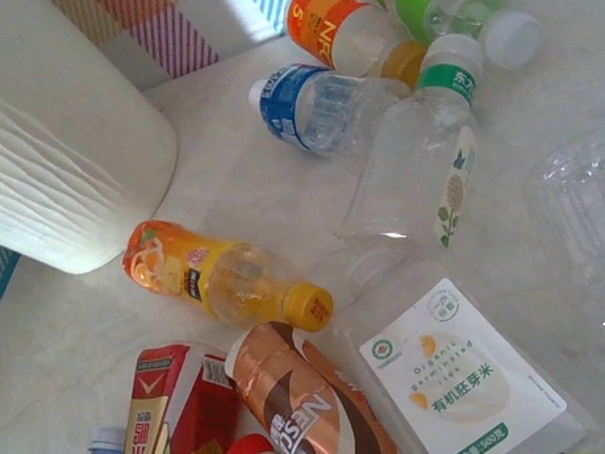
### What's the actual width across the white label at [466, 392]?
Options: 0.028 m | 0.086 m | 0.059 m | 0.040 m
0.059 m

### I want to know how far the orange juice bottle at [245, 284] is from the orange label at [320, 5].
Options: 0.153 m | 0.244 m
0.244 m

### How far from the camera would you say the white label at [466, 392] is?
Options: 0.239 m | 0.126 m
0.239 m

### What is the length of the white label at [466, 392] at its widest or tallest, whichever is longer?
Options: 0.173 m | 0.085 m | 0.352 m
0.085 m

### I'd like the distance from the camera to the orange juice bottle at [245, 284].
Options: 0.651 m | 0.369 m | 1.150 m
0.369 m

